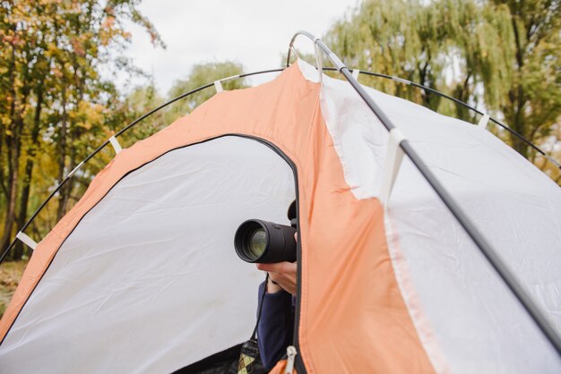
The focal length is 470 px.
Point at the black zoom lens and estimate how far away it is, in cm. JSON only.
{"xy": [265, 242], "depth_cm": 98.1}
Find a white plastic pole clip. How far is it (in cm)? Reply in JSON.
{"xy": [392, 165], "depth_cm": 83.5}
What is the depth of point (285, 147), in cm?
110.7
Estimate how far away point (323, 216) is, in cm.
93.1
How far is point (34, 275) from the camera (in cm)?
143.8
